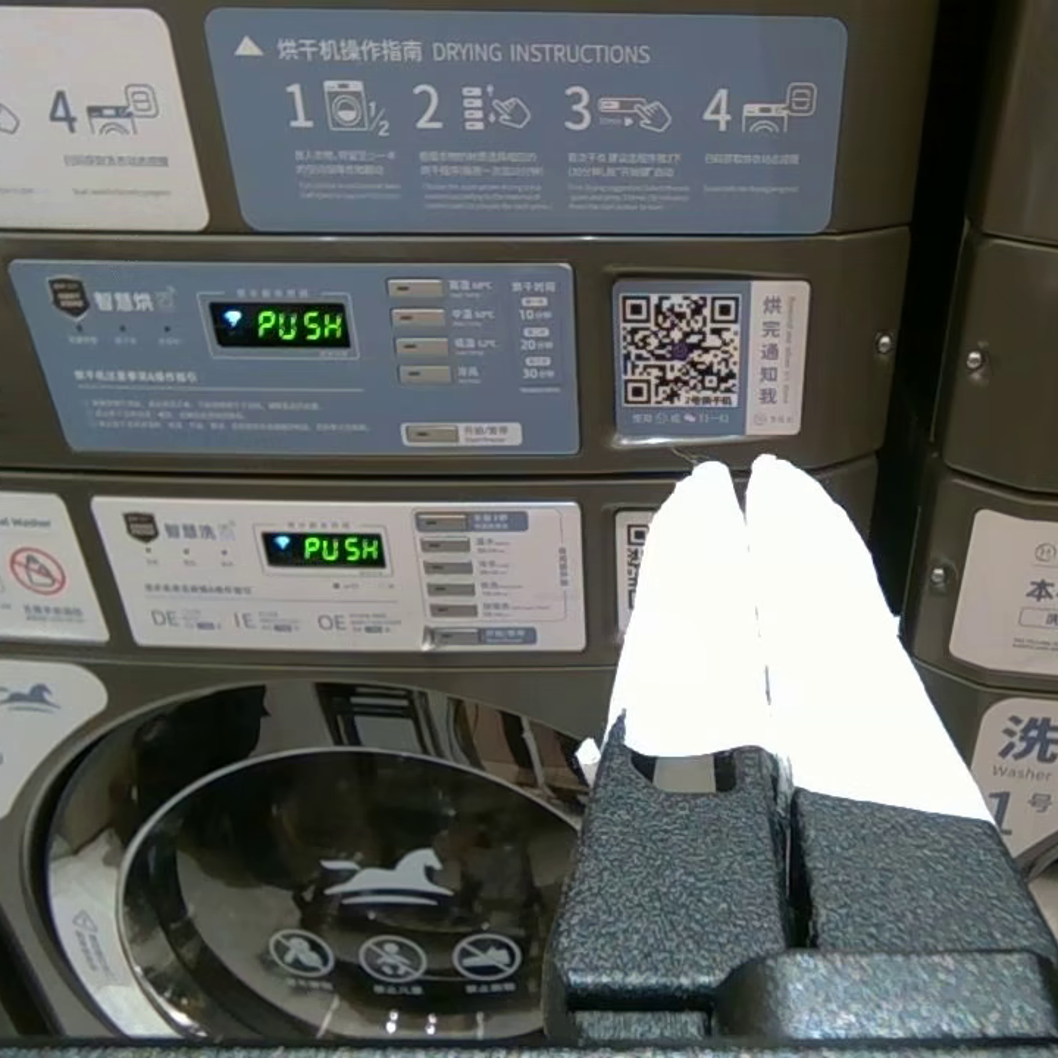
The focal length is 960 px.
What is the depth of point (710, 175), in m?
0.450
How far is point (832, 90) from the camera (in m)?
0.434
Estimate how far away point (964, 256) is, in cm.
49.1
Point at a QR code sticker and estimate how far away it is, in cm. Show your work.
Pixel: (682, 343)
Edges: (620, 349), (741, 349)
Span in pixels = 741 − 620 = 121 px
Actual span ≈ 6.2 cm
Depth = focal length × actual span / span in pixels = 960 × 6.2 / 121 = 49.2 cm
